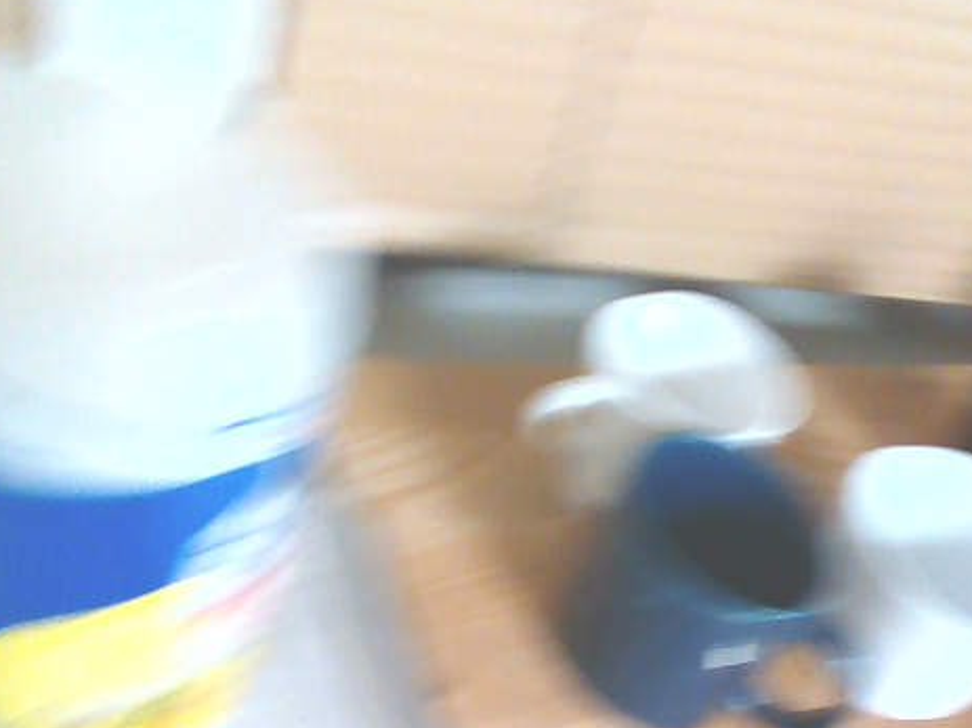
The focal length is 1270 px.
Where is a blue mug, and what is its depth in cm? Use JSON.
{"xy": [660, 605], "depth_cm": 44.8}
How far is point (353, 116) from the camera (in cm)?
59.6
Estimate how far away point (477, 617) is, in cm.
49.4
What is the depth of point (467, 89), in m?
0.605
